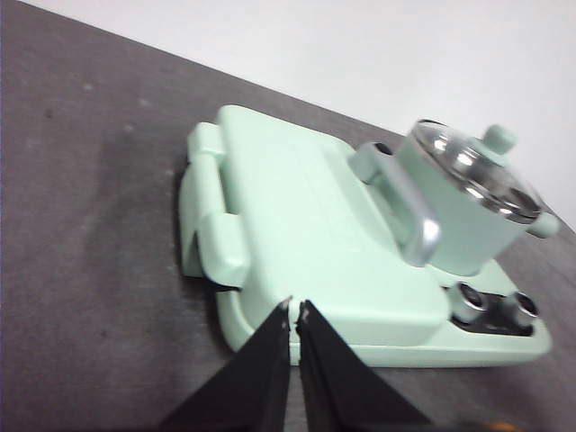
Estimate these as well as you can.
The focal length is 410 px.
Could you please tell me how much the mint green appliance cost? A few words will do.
Sorry, the photo can't show its price.
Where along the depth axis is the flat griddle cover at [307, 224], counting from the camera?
about 308 mm
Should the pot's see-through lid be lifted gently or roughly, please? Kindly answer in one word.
Gently
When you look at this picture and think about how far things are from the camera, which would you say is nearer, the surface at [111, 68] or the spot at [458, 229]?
the spot at [458, 229]
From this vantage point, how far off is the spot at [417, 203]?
about 334 mm
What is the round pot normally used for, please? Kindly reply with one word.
Cooking
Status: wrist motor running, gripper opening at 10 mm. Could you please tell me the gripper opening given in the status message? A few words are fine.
It is 10 mm.
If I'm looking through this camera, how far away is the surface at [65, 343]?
about 253 mm
